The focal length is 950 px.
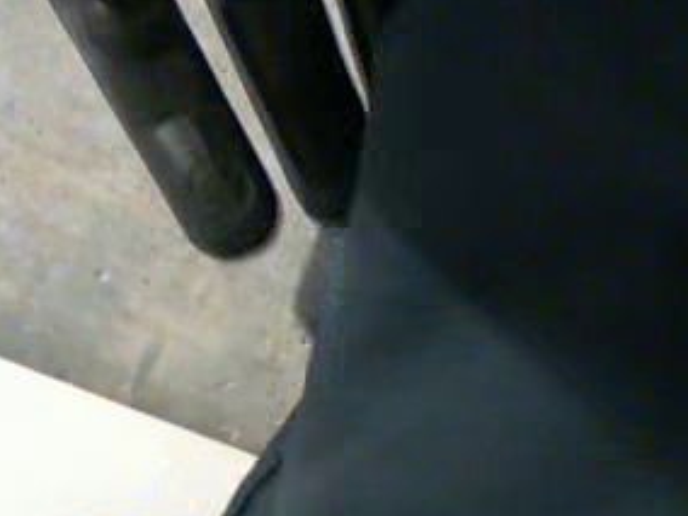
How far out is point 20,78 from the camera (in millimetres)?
492

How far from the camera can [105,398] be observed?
517mm

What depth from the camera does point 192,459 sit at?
491mm

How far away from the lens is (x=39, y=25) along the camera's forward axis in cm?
48.7

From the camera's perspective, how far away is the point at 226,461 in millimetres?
505

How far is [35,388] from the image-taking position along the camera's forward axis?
0.495 meters

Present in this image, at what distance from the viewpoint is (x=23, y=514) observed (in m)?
0.405
